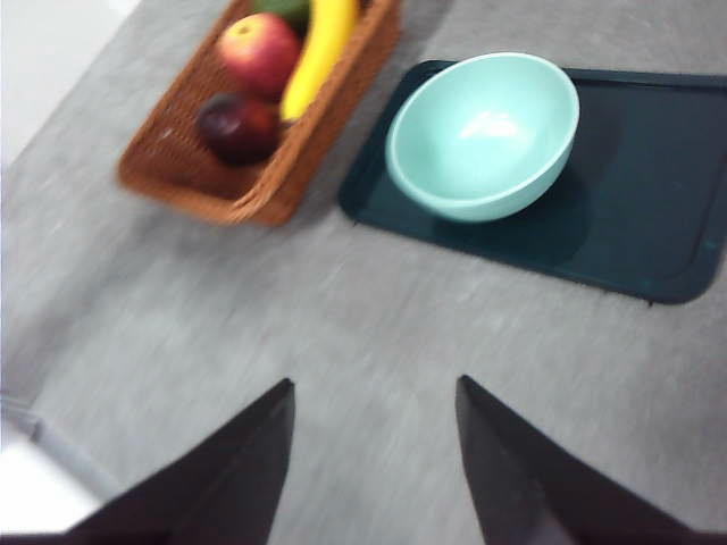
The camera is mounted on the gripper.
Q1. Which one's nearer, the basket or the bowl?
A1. The bowl is closer to the camera.

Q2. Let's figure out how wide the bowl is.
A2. 0.120 m, roughly.

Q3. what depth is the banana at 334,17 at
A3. That's 0.453 m.

